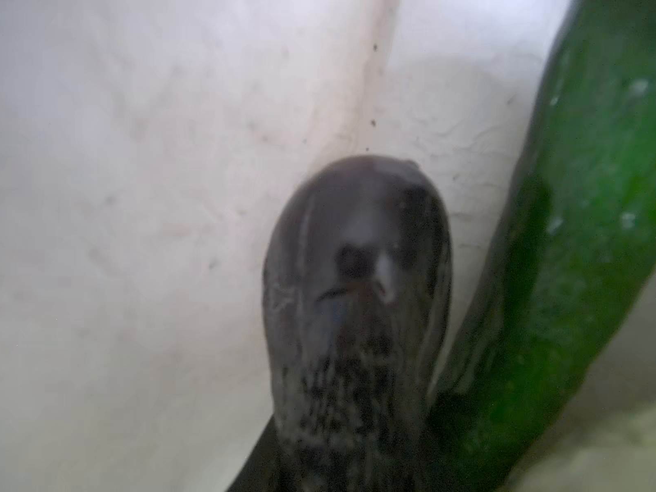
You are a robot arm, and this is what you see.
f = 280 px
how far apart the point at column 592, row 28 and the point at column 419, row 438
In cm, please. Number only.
9.5
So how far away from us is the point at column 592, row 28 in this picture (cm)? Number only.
5.6
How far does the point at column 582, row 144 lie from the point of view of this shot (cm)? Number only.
5.6
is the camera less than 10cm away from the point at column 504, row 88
Yes
